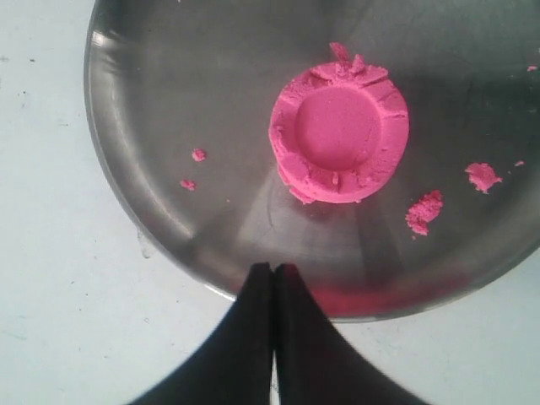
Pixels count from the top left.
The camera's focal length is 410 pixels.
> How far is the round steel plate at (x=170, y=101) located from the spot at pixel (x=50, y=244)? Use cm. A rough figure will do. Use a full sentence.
The 3D distance between the round steel plate at (x=170, y=101) and the spot at pixel (x=50, y=244) comes to 10 centimetres.
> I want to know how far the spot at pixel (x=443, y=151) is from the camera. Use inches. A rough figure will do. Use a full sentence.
The z-distance from the camera to the spot at pixel (x=443, y=151) is 8 inches.
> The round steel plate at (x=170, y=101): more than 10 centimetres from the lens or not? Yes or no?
yes
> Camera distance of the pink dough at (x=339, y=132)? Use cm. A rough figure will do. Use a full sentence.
From where the picture was taken, the pink dough at (x=339, y=132) is about 19 centimetres away.
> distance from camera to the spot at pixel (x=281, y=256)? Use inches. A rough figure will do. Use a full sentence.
In this image, the depth of the spot at pixel (x=281, y=256) is roughly 8 inches.
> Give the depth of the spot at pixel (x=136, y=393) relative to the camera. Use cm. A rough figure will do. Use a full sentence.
The distance between the lens and the spot at pixel (x=136, y=393) is 22 centimetres.
